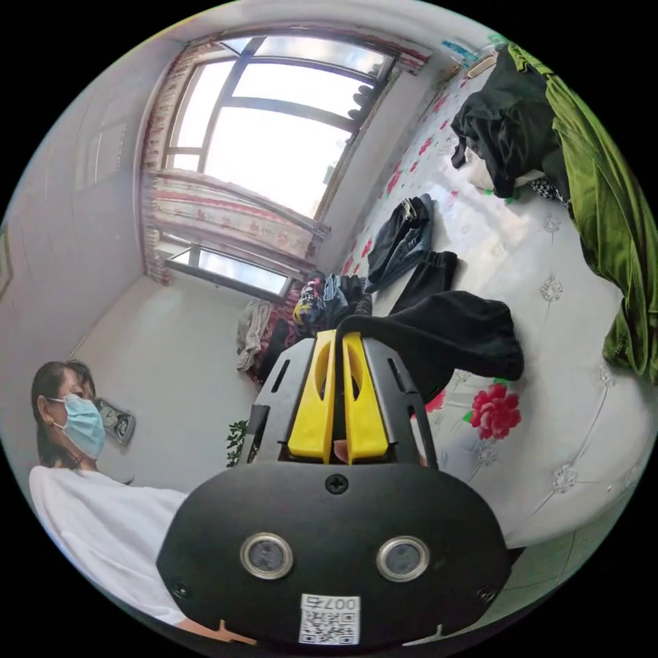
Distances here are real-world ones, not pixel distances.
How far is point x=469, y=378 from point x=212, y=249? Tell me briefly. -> About 2.38 metres apart.
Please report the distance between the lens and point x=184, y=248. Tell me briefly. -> Looks like 1.76 metres.
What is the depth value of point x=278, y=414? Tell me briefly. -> 0.07 metres from the camera.
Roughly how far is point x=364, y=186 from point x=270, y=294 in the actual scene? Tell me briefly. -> It comes to 1.29 metres.
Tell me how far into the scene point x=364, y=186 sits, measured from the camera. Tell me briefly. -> About 1.30 metres.
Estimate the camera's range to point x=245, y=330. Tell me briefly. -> About 1.72 metres from the camera.
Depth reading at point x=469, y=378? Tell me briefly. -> Maybe 0.26 metres.
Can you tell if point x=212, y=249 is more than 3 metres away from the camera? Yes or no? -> no
